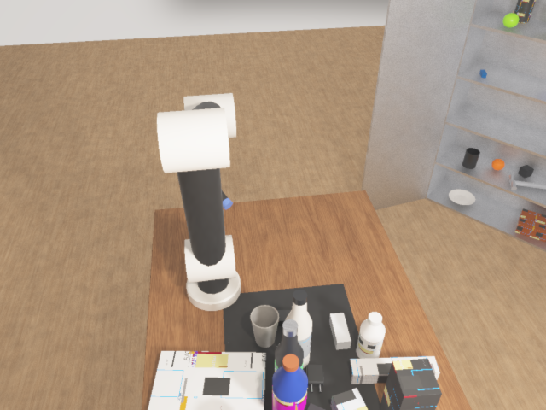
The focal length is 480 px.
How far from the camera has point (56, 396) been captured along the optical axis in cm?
191.7

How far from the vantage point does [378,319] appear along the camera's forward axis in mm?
1066

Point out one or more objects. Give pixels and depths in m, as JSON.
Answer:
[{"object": "bottle", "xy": [370, 336], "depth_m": 1.076}, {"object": "cup", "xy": [264, 319], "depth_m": 1.176}, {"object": "box", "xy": [410, 386], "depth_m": 0.890}]

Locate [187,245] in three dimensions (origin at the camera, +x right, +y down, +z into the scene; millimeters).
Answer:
(-212, 100, 1186)

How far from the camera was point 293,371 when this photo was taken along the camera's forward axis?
0.887m

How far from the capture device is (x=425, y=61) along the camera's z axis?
2.280m

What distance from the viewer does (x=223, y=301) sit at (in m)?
1.235

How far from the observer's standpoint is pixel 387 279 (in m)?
1.335

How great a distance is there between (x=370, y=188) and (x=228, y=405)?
6.086 feet

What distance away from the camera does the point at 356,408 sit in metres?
1.000

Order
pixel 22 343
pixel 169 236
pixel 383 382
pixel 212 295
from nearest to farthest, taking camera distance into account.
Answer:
pixel 383 382 → pixel 212 295 → pixel 169 236 → pixel 22 343

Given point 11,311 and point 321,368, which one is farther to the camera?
point 11,311

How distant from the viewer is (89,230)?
8.789 ft

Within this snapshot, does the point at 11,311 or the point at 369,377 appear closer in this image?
the point at 369,377

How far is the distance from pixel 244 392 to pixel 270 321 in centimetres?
18.7

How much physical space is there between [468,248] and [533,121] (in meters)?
0.739

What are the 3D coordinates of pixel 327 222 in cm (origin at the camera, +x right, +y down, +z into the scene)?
(17.2, 5.6, 152.1)

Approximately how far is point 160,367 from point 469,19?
80.05 inches
